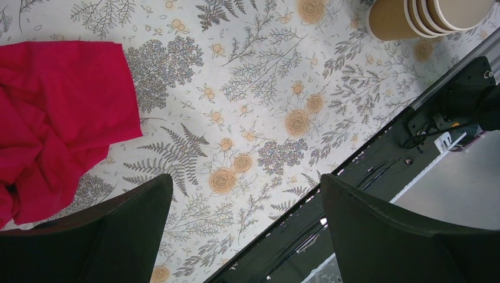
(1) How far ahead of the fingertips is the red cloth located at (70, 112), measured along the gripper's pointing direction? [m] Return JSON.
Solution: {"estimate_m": 0.146}
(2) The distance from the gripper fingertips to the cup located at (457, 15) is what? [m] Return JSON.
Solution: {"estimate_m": 0.317}
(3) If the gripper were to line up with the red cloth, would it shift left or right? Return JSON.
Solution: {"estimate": "left"}
